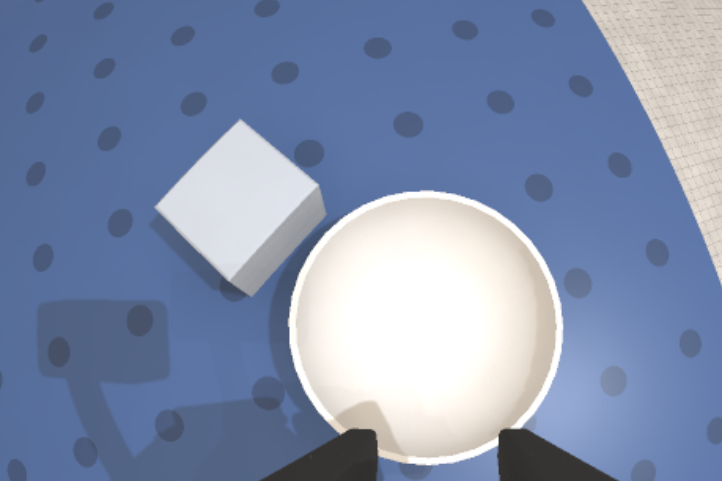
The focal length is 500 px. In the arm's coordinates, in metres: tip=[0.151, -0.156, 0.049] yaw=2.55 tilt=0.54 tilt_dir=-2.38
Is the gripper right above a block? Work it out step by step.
Block: at (244, 206)
Spot straight below the gripper: (413, 420)
Error right in the image: about -0.074 m
Error up in the image: about 0.087 m
Image right, in the arm's axes = (cos(yaw), sin(yaw)) = (cos(2.55), sin(2.55)) = (-0.830, 0.558)
Image up, in the arm's axes = (-sin(yaw), cos(yaw)) = (-0.558, -0.830)
Move = error right * image right + error up * image up = -0.074 * (-0.830, 0.558) + 0.087 * (-0.558, -0.830) = (0.013, -0.114) m
Goal = tip + move = (0.151, -0.156) + (0.013, -0.114) = (0.164, -0.270) m
Distance to move = sqrt(0.013^2 + (-0.114)^2) = 0.115 m
Lined up (within 0.02 m)? 0.115 >= 0.02, so no
